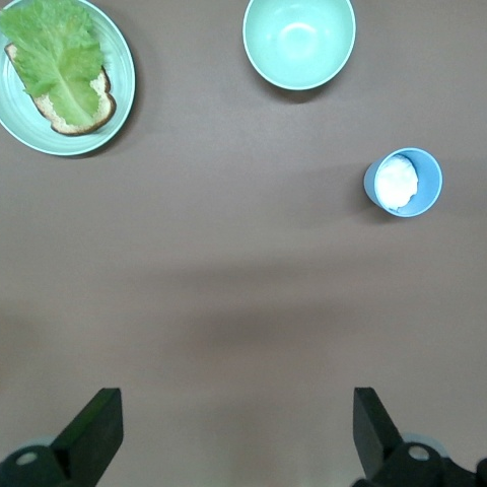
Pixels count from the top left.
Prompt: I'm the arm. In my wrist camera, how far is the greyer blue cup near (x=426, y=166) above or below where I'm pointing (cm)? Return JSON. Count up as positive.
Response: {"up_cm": 13.6}

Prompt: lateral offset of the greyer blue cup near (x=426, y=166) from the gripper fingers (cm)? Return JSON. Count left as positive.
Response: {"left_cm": -21.8}

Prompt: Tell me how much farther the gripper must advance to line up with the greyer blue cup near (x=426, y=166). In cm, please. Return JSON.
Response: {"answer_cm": 35.0}

